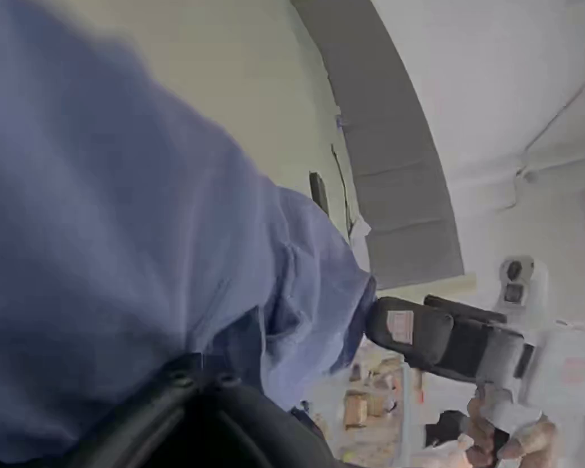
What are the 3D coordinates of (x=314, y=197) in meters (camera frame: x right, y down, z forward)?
(0.034, -0.055, 0.488)

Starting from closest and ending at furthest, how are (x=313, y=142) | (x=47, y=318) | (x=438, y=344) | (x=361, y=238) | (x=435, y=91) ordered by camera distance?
(x=47, y=318) → (x=438, y=344) → (x=313, y=142) → (x=361, y=238) → (x=435, y=91)

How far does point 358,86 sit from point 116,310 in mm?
1021

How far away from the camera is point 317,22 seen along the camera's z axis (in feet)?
3.307

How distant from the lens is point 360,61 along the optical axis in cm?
95.4

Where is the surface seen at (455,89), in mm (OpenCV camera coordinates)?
(1224, -980, 2001)

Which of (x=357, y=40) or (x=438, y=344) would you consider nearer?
(x=438, y=344)

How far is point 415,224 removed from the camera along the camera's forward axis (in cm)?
86.9

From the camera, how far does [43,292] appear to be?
0.073 meters

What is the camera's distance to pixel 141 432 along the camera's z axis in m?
0.062

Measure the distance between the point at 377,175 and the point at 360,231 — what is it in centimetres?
19.5

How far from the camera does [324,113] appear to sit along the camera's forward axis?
0.758m

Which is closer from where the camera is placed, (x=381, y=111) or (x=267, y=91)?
(x=267, y=91)

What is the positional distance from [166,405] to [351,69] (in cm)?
107.9

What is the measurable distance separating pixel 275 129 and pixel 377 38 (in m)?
0.888

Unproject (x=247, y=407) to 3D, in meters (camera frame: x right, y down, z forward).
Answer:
(-0.010, 0.046, 0.077)

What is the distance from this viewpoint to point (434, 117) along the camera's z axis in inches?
88.66

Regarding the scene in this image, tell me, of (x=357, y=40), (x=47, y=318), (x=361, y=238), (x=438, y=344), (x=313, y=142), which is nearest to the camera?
(x=47, y=318)

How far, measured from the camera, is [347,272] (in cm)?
25.4

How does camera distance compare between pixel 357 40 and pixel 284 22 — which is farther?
pixel 357 40

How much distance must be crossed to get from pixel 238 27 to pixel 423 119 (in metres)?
0.772

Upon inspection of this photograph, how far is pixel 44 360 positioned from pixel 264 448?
0.068 m

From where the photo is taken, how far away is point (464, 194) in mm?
2521
